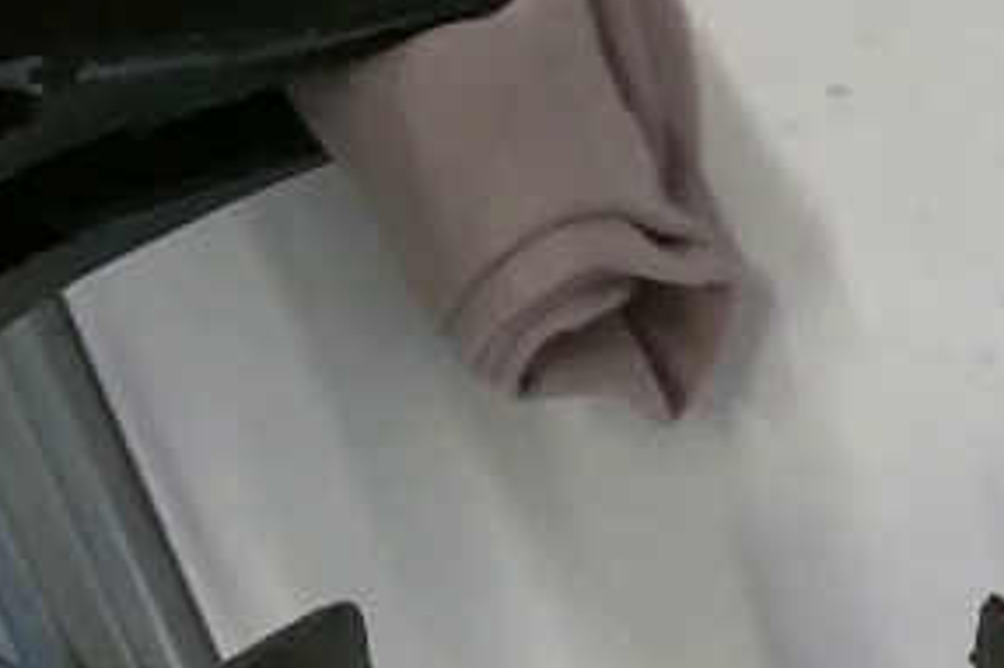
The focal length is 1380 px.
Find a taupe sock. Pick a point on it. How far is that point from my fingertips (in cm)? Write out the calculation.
Where the fingertips would meet: pixel (664, 639), depth ≈ 14.9 cm
Taupe sock: pixel (526, 141), depth ≈ 19.3 cm
Forward = object depth − fingertip depth = 19.3 − 14.9 = 4.4 cm
Right of the fingertips ≈ -2.1 cm
Down from the fingertips ≈ -6.4 cm
Distance = √(forward² + right² + down²) = √(4.4² + (-2.1)² + (-6.4)²) = 8.0 cm
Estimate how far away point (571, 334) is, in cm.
21.4
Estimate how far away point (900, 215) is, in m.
0.214
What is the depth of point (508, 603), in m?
0.289
